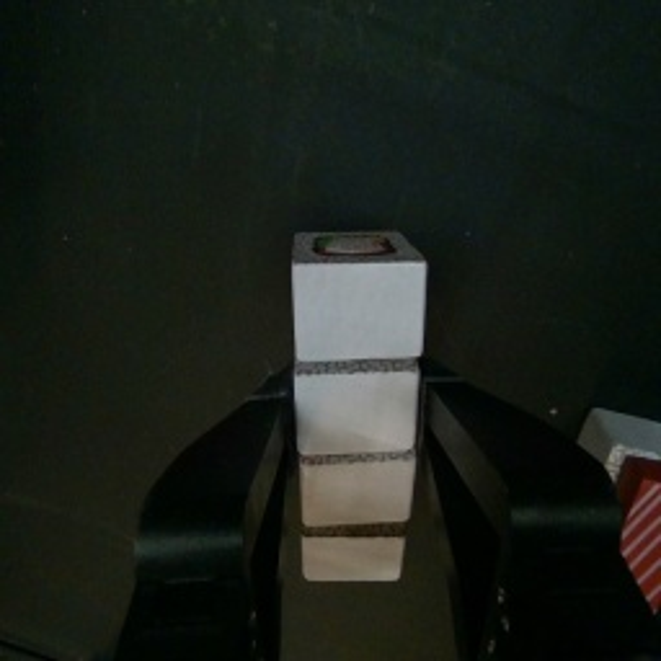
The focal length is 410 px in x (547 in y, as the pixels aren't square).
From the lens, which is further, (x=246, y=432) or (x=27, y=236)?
(x=27, y=236)

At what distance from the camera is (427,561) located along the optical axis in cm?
21.3

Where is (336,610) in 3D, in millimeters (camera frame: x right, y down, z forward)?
(4, 121, 233)

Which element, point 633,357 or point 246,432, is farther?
point 633,357

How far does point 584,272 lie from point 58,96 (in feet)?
0.77

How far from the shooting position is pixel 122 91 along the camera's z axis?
0.17m

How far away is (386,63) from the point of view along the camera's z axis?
0.16m

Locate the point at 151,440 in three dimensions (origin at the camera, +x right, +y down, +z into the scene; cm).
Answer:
(-10.0, 4.5, 22.6)

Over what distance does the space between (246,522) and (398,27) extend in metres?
0.15

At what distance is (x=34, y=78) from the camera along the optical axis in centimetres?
17.8

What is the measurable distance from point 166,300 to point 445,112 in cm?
14.3

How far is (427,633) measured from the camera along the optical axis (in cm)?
22.8

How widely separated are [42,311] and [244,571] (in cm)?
19.9

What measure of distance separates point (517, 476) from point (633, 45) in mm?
142

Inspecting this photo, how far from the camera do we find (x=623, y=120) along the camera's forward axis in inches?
5.94

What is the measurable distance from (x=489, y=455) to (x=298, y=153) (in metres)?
0.13

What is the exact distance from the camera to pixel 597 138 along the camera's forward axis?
0.15 metres

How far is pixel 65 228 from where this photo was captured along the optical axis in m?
0.20

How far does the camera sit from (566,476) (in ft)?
0.24

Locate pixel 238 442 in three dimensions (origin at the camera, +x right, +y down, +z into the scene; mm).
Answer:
(-21, 19, 91)

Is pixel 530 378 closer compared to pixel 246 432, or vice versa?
pixel 246 432
